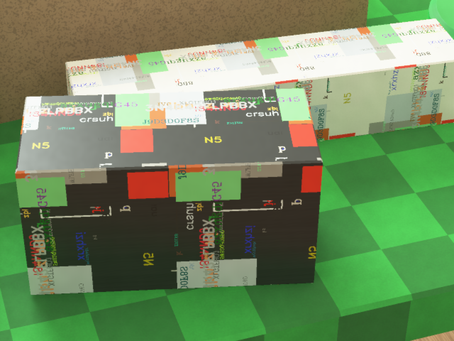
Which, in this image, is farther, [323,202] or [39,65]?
[39,65]

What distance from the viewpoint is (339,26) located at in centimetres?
66.4

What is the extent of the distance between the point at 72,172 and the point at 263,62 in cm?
15.9

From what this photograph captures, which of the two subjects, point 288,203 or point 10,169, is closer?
point 288,203

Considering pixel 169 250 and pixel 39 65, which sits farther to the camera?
pixel 39 65

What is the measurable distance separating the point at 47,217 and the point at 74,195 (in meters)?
0.017

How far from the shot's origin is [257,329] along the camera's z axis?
1.558ft

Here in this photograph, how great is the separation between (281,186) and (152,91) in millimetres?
116

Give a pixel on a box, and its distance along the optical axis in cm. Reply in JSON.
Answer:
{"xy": [169, 190], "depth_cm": 46.1}

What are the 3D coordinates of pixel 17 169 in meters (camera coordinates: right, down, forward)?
(-0.086, 0.000, 0.451)

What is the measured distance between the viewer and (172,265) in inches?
19.11

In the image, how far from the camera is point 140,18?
0.601m

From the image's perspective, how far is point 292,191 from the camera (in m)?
0.466

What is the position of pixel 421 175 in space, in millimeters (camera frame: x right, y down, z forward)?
(100, 3, 566)

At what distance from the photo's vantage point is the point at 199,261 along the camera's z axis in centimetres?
48.5

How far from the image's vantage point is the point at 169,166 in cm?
45.4

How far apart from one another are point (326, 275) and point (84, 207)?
0.117 m

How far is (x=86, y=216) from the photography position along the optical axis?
46.6 cm
